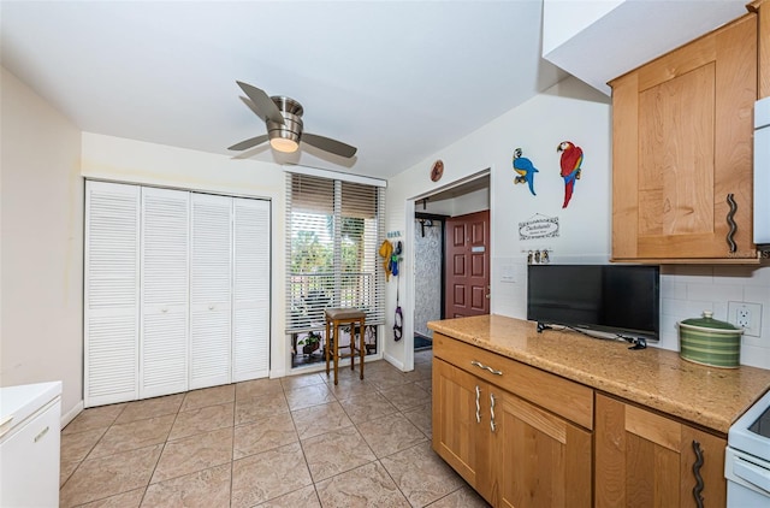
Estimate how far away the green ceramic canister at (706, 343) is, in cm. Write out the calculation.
Endpoints: (678, 333), (743, 333)
Real size ≈ 26.5 cm
Apparent size = 743 − 678 = 65 px
Focal length ≈ 280 px
Distance = focal length × real size ÷ apparent size = 280 × 26.5 ÷ 65 = 114.2 cm
